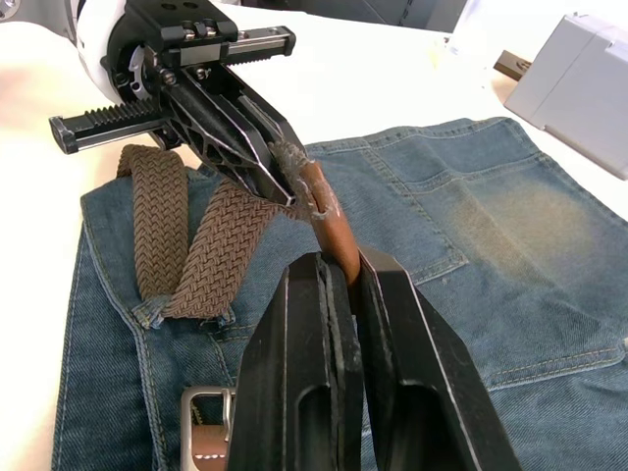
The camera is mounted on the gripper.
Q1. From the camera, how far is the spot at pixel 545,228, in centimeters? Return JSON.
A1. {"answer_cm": 37.0}

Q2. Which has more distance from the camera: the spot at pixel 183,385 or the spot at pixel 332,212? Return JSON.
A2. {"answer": "spot at pixel 183,385"}

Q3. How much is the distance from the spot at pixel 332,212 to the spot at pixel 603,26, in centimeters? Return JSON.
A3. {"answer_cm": 58.8}

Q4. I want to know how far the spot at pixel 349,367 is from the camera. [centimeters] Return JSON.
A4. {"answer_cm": 6.1}

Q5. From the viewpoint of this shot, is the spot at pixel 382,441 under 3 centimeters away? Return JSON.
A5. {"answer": false}

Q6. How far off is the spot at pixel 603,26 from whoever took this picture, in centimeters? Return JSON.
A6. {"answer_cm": 47.4}

